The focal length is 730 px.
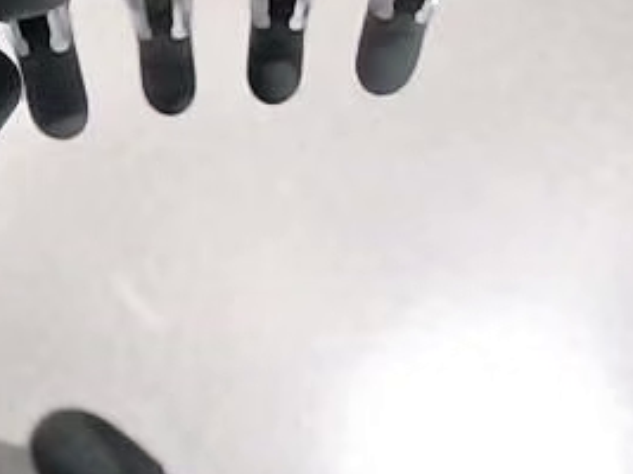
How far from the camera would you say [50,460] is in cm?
56.7

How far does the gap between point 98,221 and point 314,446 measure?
0.252m

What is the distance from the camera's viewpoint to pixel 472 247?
62.2 cm

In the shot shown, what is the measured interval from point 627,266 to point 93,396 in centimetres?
44.9

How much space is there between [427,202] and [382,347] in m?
0.125

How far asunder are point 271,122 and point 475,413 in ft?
0.945

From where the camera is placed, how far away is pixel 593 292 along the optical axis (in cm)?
63.3

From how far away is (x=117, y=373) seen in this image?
0.579 meters

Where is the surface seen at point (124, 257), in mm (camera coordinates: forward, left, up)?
(590, 159, -17)

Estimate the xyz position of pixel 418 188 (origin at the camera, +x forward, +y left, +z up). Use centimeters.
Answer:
(62.2, -8.3, 4.1)

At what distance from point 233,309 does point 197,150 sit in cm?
13.7

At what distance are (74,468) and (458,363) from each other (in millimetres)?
318

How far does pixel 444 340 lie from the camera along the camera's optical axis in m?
0.612

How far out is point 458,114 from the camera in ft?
2.073

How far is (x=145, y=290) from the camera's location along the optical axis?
23.20 inches

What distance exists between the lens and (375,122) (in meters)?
0.624

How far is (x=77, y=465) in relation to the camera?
569 millimetres

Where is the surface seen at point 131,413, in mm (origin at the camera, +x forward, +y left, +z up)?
(577, 148, -141)
